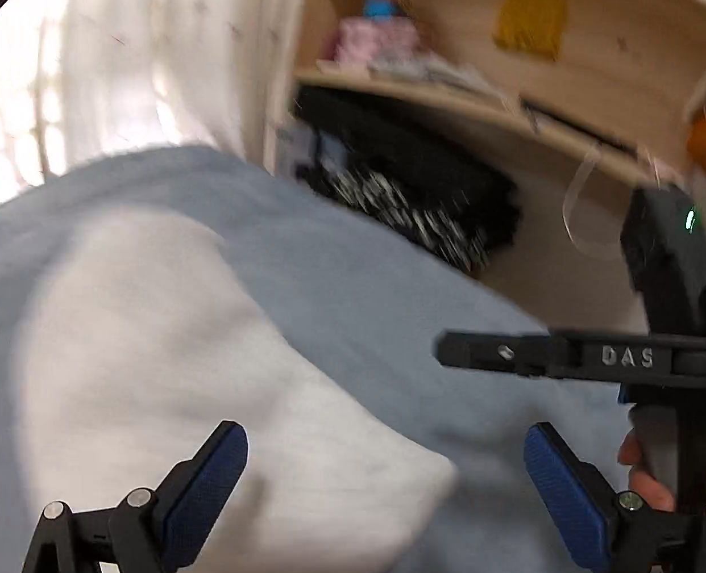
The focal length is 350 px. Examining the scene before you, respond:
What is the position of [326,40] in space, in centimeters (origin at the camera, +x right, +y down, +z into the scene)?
(-11.1, -86.8, 100.5)

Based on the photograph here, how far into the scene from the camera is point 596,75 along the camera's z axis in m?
0.635

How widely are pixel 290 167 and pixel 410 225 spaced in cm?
61.2

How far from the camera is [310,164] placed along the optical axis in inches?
45.16

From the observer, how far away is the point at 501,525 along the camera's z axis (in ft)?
0.706

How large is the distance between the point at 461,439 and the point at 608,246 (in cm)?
84.6

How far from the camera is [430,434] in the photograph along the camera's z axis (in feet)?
0.952

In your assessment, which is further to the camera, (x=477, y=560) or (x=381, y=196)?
(x=381, y=196)

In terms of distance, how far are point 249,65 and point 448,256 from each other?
0.918m

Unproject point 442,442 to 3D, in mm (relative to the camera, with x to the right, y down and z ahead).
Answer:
(80, 139, 285)

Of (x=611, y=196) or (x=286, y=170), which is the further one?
(x=286, y=170)

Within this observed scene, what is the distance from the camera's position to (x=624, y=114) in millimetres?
622

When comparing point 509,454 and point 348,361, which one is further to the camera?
point 348,361

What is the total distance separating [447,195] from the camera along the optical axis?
852 mm

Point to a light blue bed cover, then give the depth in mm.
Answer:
[384, 285], 481 mm

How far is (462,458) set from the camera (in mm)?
270

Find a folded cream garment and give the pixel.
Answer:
[202, 398]

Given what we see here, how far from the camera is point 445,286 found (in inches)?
19.77

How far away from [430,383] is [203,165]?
78.6 centimetres
